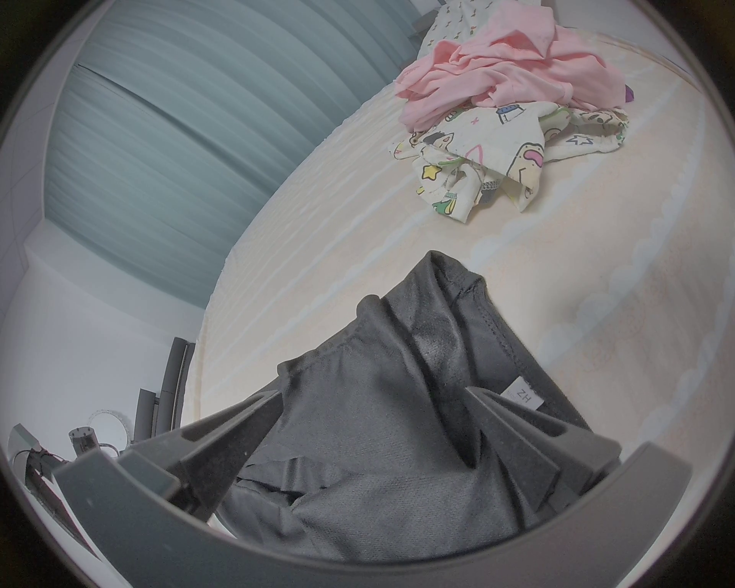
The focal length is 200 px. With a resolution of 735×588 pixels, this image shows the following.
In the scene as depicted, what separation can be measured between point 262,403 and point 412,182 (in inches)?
10.02

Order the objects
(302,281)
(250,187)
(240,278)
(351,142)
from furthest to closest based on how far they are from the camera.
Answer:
(250,187) > (240,278) > (351,142) > (302,281)

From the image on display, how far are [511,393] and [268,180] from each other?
5.339ft

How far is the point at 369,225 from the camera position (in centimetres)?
23.5

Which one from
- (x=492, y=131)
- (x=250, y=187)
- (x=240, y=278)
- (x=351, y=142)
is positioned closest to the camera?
(x=492, y=131)

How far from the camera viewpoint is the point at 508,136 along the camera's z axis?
9.3cm

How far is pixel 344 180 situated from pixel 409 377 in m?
0.372

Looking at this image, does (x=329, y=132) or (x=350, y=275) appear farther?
(x=329, y=132)

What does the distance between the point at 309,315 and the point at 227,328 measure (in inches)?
15.90

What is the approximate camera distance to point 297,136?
3.421ft

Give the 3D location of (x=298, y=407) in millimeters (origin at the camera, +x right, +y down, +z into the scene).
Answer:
(-67, 109, 171)

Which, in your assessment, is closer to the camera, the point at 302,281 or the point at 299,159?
the point at 302,281

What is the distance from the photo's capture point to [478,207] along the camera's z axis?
0.147m

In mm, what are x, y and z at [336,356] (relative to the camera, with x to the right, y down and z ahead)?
(-27, 56, 171)

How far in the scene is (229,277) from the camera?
0.773 metres

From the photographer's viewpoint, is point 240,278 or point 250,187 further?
point 250,187

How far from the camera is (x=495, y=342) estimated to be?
10.5cm

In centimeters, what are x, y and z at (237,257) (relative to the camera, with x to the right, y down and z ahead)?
(-63.5, -17.7, 85.6)

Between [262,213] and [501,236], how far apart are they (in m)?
1.135

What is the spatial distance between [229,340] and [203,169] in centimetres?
140.0

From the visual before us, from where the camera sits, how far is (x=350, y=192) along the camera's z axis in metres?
0.314

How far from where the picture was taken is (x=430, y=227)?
17.3 cm

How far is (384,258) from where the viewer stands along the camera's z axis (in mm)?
195
